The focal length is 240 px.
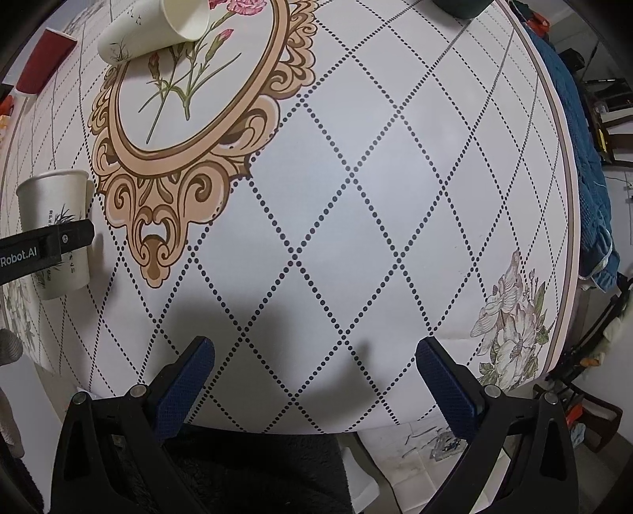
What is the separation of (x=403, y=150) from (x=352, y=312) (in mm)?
112

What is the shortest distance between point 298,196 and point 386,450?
680mm

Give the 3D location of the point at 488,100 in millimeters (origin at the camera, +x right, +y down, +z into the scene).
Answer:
(154, -149, 135)

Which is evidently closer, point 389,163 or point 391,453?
point 389,163

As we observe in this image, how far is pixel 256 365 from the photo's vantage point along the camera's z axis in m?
0.154

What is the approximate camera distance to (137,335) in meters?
0.146

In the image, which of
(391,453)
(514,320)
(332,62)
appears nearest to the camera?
(332,62)

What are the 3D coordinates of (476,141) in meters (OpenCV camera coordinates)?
(0.126, -0.099, 0.140)

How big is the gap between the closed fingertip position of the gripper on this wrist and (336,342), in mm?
31

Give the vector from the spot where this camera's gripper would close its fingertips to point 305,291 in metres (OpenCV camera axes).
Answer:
(-0.007, -0.022, 0.019)

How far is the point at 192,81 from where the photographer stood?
123 mm

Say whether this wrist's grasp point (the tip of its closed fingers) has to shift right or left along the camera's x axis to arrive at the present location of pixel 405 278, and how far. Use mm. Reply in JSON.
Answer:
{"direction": "right", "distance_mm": 58}

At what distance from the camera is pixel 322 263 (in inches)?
5.79

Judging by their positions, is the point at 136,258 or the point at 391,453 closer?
the point at 136,258

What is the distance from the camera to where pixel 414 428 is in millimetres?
492

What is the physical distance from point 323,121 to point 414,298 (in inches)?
5.12

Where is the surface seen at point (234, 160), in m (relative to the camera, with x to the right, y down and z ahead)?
(-0.050, -0.067, 0.135)

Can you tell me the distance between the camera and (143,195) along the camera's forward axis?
133 mm

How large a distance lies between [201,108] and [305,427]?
0.819 feet

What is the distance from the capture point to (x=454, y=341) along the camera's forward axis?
16.0 cm

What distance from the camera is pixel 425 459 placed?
0.525 m

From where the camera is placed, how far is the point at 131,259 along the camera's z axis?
13.9 centimetres

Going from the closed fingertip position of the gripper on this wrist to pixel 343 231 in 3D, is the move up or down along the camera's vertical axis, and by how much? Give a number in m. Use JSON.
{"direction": "up", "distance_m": 0.059}

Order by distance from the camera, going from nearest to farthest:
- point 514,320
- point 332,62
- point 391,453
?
point 332,62 → point 514,320 → point 391,453

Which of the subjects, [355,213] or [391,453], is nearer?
[355,213]

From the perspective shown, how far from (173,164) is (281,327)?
0.131 meters
